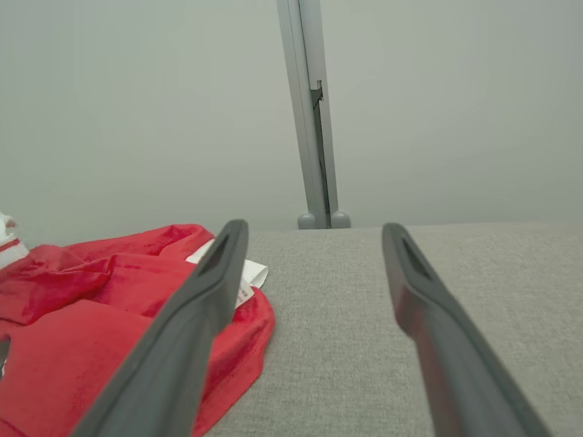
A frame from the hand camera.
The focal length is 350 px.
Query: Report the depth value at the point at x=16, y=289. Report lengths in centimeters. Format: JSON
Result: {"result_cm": 25.3}
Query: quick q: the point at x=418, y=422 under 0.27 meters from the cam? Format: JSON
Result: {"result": true}
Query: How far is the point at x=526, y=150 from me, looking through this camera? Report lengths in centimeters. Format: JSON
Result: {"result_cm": 55.0}
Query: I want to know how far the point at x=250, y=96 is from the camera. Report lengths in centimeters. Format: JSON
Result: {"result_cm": 61.5}
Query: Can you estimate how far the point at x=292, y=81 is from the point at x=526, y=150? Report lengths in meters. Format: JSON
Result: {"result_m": 0.422}
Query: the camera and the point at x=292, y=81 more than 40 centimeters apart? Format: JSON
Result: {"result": true}
